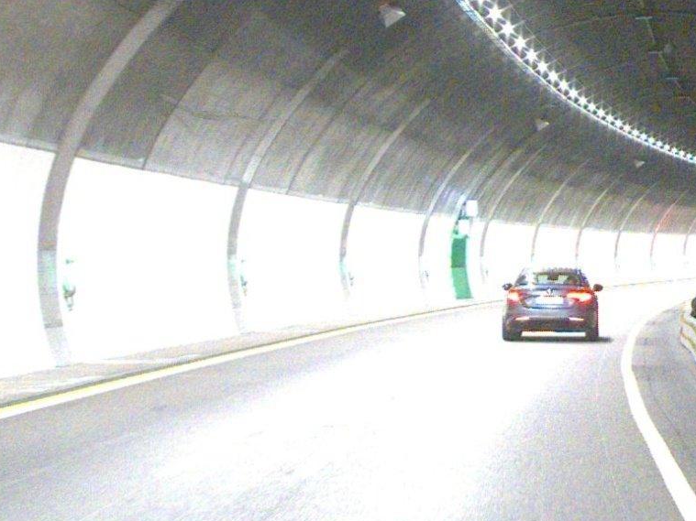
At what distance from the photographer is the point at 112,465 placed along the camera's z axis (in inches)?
898

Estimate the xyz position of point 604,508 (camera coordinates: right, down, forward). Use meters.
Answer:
(1.56, 1.50, 19.06)

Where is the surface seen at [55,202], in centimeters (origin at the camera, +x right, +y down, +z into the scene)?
(-399, -78, 4320)

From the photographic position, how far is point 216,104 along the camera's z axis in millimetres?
53263

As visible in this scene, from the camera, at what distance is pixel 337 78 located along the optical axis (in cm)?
6474

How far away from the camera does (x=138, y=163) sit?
4897cm

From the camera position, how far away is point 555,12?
7883 centimetres

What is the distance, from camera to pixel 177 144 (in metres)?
52.0

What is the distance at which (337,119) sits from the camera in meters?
68.8

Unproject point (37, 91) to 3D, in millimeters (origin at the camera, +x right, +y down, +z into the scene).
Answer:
(-3866, -2102, 39459)

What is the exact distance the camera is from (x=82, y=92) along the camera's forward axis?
139ft

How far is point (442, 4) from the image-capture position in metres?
66.1

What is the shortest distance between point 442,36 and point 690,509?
53.0m
